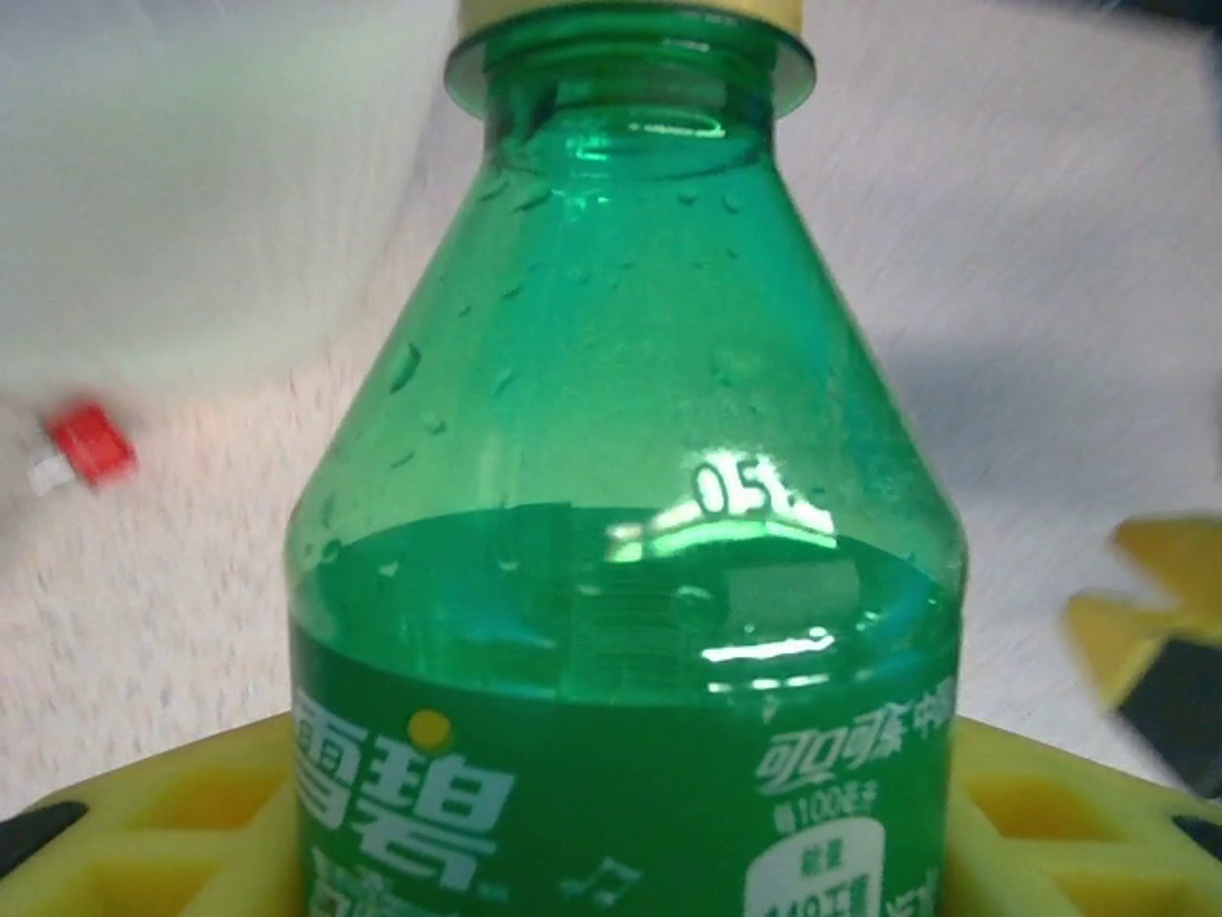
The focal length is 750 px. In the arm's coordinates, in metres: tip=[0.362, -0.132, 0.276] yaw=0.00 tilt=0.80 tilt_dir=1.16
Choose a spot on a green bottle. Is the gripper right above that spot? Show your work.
Green bottle: pixel (631, 575)
Where the gripper would land: (620, 730)
Gap right in the image ≈ -0.018 m
Gap up in the image ≈ 0.015 m
Image right, in the arm's axes = (cos(yaw), sin(yaw)) = (cos(0.00), sin(0.00)) = (1.000, 0.000)
Image up, in the arm's axes = (-sin(yaw), cos(yaw)) = (0.000, 1.000)
Move = gap right × image right + gap up × image up = -0.018 × (1.000, 0.000) + 0.015 × (0.000, 1.000) = (-0.018, 0.015) m
Goal = tip + move = (0.362, -0.132) + (-0.018, 0.015) = (0.344, -0.117) m
Distance to move = √((-0.018)² + 0.015²) = 0.023 m
Lined up (within 0.02 m)? 0.023 ≥ 0.02, so no
